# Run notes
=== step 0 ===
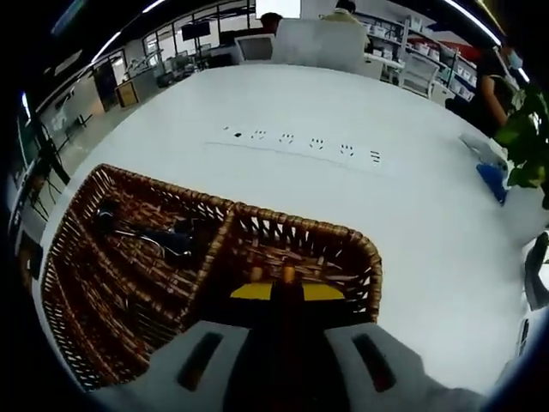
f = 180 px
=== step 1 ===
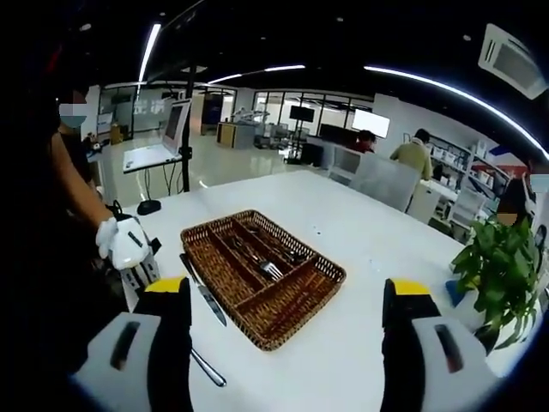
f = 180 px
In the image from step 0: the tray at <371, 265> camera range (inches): 3.4
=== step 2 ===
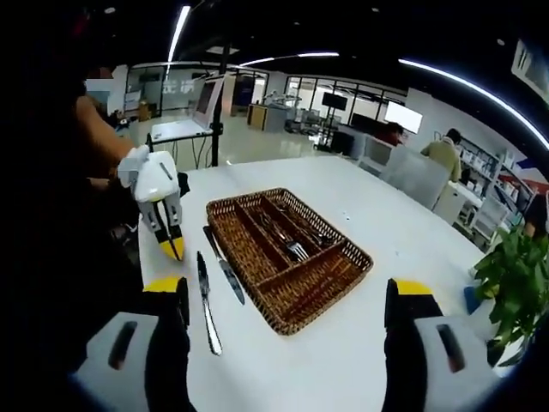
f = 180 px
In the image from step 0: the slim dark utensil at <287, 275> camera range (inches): 4.5
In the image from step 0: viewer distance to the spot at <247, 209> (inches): 4.3
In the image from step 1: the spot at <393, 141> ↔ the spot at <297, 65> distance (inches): 138.3
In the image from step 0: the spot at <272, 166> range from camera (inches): 8.3
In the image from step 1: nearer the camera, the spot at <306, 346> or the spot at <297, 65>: spot at <306, 346>
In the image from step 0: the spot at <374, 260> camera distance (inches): 3.5
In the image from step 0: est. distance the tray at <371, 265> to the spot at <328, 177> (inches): 5.1
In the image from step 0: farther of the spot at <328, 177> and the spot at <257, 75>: spot at <257, 75>
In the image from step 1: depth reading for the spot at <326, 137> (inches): 198.5
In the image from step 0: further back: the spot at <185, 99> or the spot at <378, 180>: spot at <185, 99>
